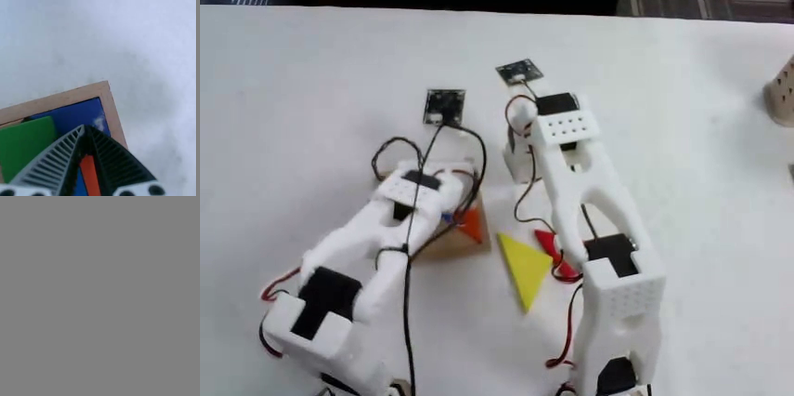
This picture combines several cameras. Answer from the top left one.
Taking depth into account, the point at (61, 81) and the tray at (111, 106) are 4cm apart.
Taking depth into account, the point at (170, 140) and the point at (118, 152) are 7cm apart.
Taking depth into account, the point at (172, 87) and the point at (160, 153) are 5cm apart.
